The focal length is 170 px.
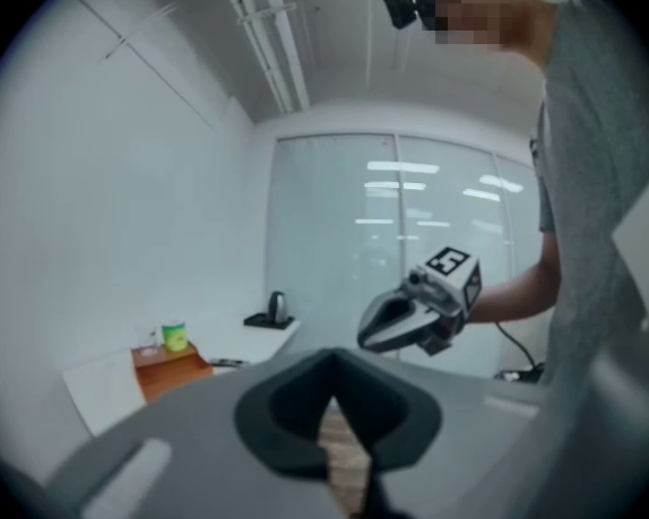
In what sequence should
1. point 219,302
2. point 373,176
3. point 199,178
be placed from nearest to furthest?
point 199,178 → point 219,302 → point 373,176

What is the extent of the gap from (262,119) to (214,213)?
125.5 cm

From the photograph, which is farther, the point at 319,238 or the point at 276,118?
the point at 276,118

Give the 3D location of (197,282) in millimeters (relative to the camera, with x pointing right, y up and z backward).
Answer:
(-819, -141, -952)

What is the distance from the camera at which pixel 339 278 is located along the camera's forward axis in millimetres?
1284

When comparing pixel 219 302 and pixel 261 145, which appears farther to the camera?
pixel 261 145

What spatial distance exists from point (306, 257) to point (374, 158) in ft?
3.384

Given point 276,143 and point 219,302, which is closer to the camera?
point 219,302

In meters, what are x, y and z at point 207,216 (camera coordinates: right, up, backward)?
(-0.813, 0.301, -1.043)

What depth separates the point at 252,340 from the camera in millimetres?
831

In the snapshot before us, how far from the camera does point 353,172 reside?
4.385 feet

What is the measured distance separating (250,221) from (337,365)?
1.509 meters

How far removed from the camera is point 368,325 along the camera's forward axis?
0.685 ft

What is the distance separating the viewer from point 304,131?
4.631 ft

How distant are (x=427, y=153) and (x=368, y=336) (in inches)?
69.27

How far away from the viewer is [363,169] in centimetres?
132.9

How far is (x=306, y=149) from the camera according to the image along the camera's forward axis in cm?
140.9

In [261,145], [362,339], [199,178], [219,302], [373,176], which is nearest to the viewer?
[362,339]

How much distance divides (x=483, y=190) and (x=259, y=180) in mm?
2093

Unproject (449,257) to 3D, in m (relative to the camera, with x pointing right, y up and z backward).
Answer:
(0.176, 0.004, -0.207)

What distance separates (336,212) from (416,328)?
4.059 ft

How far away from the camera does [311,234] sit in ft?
4.391

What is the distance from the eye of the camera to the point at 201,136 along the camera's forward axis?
2.938ft
